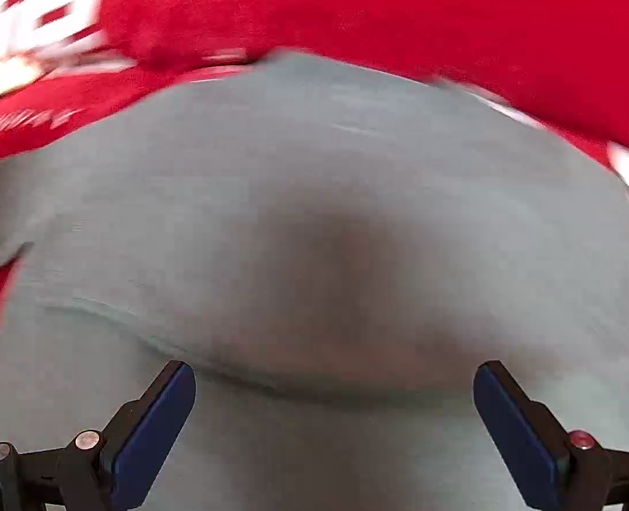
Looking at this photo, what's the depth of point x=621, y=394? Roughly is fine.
It's 5 inches away.

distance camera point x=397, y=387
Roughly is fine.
5 inches, roughly.

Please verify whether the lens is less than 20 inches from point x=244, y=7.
yes

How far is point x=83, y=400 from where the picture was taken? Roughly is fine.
It's 5 inches away.

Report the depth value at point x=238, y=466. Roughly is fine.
Its depth is about 5 inches.

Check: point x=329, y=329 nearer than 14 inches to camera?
yes

